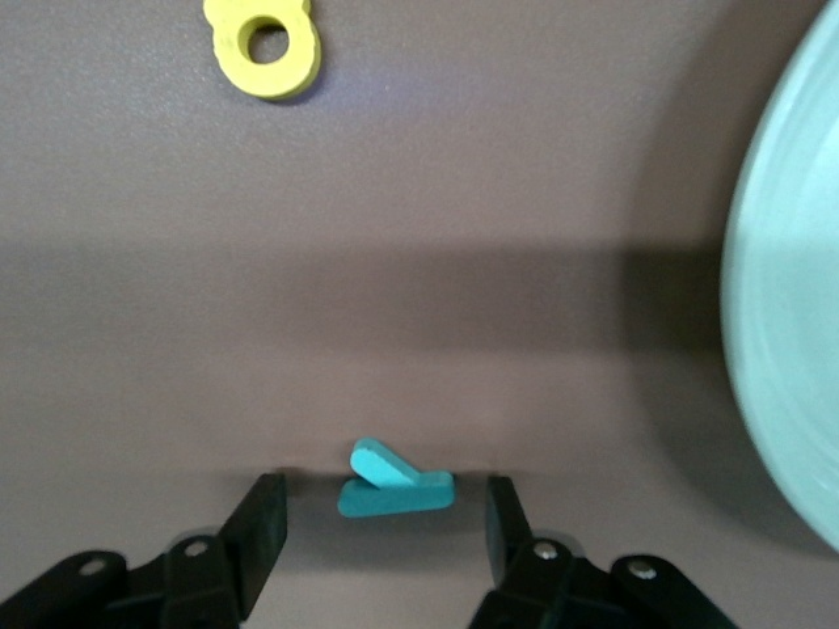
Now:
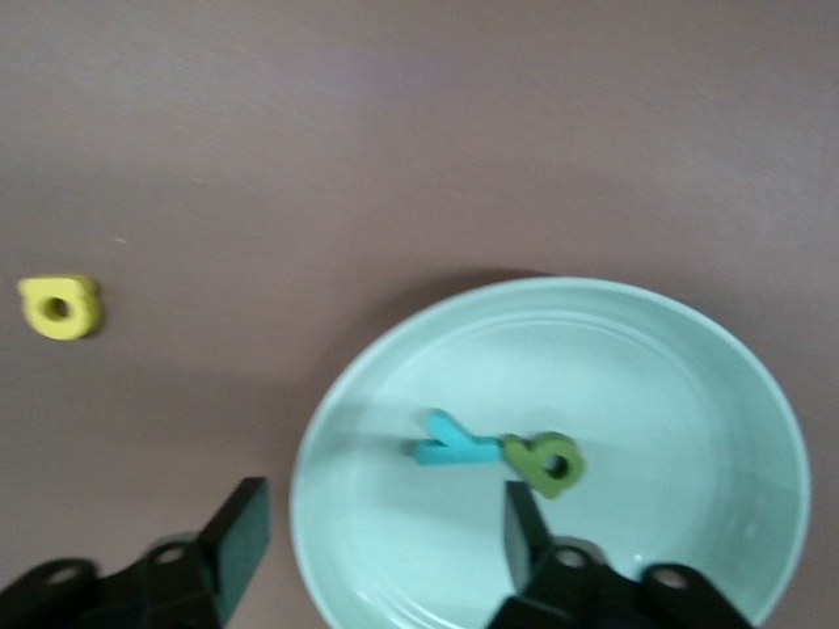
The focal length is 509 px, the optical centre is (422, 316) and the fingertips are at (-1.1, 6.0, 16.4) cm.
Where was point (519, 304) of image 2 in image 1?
out of view
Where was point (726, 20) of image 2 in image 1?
out of view
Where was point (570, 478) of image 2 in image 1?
out of view
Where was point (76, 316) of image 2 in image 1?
[292, 52]
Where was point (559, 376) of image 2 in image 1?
out of view
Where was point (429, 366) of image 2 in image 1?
out of view
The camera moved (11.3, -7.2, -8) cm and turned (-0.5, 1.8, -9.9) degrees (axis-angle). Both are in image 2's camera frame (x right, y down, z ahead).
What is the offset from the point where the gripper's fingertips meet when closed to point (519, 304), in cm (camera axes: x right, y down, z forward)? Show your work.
Same point in image 1: out of view, so can't triangulate
Depth ≈ 18.7 cm
Right of the camera = (x - centre x) × depth / focal length = (519 - 422) × 18.7 / 509 = 3.6 cm
Down from the camera = (y - centre y) × depth / focal length = (304 - 316) × 18.7 / 509 = -0.4 cm
Offset = (right, down, depth) - fingertips = (3.6, -0.4, 18.7) - (-1.1, 6.0, 16.4) = (4.7, -6.4, 2.3) cm
Between the fingers? no
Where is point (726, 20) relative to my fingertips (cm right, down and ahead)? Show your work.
Same point in image 1: out of view, so can't triangulate
Depth ≈ 17.7 cm
Right of the camera ≈ 10.7 cm
Down from the camera ≈ -10.4 cm
Offset = (right, down, depth) - fingertips = (10.7, -10.4, 17.7) - (-1.1, 6.0, 16.4) = (11.8, -16.4, 1.3) cm
Between the fingers? no
